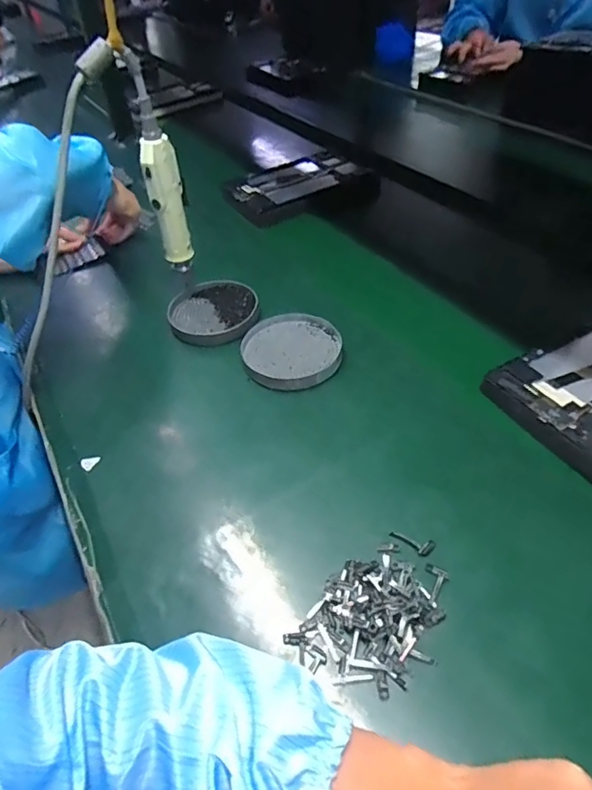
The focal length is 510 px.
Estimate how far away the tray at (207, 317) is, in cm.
65.1
